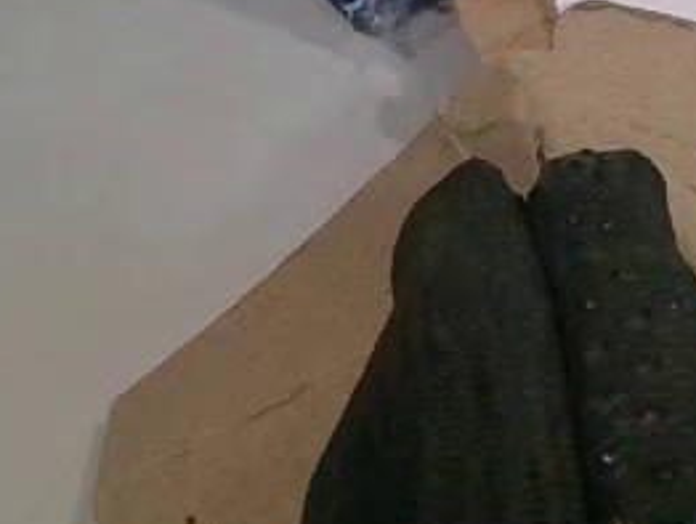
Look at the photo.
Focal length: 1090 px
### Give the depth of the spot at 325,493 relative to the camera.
7.0 cm

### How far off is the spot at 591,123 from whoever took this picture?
11.5 cm

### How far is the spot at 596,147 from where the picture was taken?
11.3 cm

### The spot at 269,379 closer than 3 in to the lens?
No

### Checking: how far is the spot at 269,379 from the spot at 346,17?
10.5 cm

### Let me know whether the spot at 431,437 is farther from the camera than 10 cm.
No

